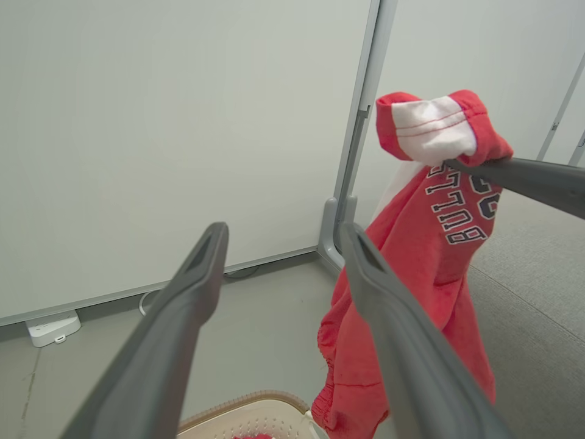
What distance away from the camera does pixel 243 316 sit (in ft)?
2.540

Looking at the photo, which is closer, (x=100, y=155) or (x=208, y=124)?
(x=100, y=155)

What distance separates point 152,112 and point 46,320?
51.6 cm

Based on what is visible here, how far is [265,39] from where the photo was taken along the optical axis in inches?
22.79

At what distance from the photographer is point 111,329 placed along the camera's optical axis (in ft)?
2.262

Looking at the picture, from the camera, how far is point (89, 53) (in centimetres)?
46.0

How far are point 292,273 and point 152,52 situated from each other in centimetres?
67.9

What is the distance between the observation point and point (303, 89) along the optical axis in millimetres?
670

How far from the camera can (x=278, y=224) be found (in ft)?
2.715

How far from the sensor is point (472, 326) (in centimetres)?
20.6

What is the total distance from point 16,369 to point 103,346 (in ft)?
0.524

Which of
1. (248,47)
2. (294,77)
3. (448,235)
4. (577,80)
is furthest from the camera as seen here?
(577,80)

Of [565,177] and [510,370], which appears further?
[510,370]

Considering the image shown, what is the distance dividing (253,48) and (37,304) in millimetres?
687

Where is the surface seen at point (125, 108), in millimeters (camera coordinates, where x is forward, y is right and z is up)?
(522, -296, 198)

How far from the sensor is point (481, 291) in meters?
0.438

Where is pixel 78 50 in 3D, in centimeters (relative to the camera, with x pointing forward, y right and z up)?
(45.2, -33.7, 26.6)

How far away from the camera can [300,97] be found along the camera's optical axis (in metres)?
0.677

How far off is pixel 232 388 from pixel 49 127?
58.3cm

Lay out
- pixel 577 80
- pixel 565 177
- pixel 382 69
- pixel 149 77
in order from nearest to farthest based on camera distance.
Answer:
pixel 565 177, pixel 149 77, pixel 382 69, pixel 577 80

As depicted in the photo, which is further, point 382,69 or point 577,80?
point 577,80

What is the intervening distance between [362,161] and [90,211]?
68.6 cm

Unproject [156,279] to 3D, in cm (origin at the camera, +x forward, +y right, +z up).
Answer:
(72.1, -32.4, -14.4)
